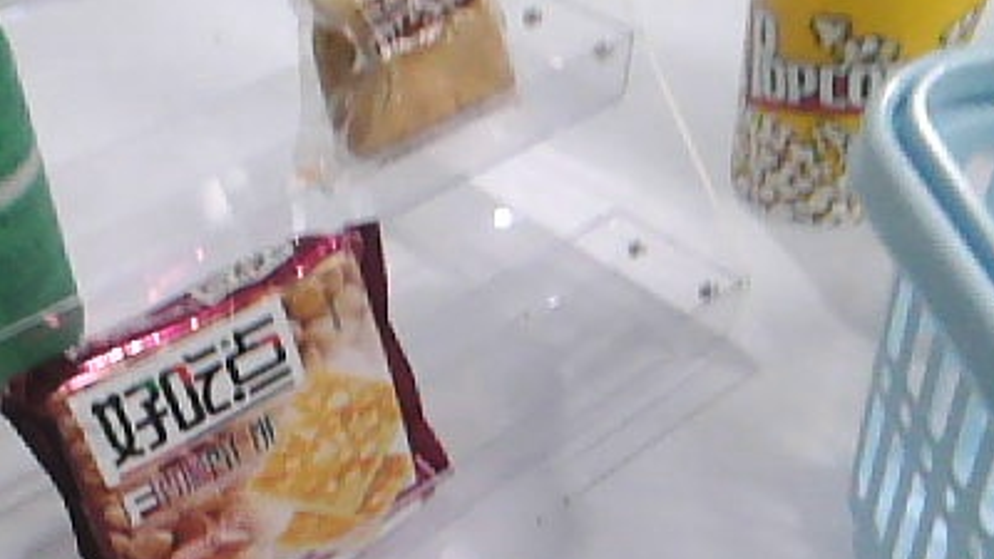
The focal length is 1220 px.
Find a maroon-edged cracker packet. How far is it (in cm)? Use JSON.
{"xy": [227, 440], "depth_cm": 41.1}
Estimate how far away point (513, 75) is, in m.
0.506
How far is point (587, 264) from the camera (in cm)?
61.0
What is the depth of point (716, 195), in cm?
64.7
